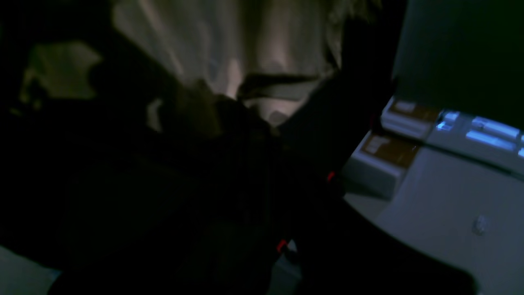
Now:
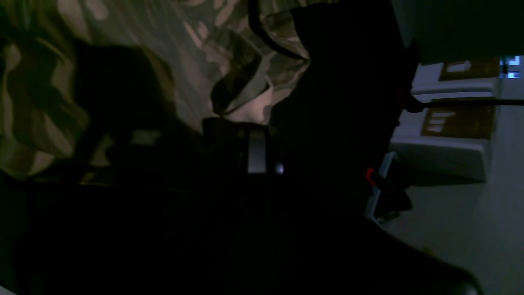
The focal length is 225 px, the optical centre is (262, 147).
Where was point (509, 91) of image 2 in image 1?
[434, 138]
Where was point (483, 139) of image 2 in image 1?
[402, 168]
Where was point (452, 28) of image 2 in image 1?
[430, 78]
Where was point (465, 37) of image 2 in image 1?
[435, 90]
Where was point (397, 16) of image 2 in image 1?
[397, 49]
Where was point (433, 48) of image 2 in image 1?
[408, 88]
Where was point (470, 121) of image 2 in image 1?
[399, 152]
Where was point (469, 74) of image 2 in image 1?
[411, 114]
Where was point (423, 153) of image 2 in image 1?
[355, 165]
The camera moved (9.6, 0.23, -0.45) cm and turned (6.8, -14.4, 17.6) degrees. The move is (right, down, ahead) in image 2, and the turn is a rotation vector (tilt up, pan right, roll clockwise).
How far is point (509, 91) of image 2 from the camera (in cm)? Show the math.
Match in image 1: (434, 138)
Lens distortion: too large to triangulate
Estimated depth ~ 142.2 cm
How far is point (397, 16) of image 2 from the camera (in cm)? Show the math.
Match in image 1: (397, 49)
Lens distortion: small
Corrected for the turn = (397, 49) rotated by (-6.8, 14.4, -17.6) degrees = (436, 15)
Parallax in x = 436 - 397 = 39 px
Pixels from centre = 436 - 262 = 174 px
Depth = (focal length * move right - pixels from centre * move ahead) / parallax = (225 * 9.6 - 174 * (-0.45)) / 39 = (2160 - (-78.3)) / 39 = 2238.3 / 39 = 57.4 cm
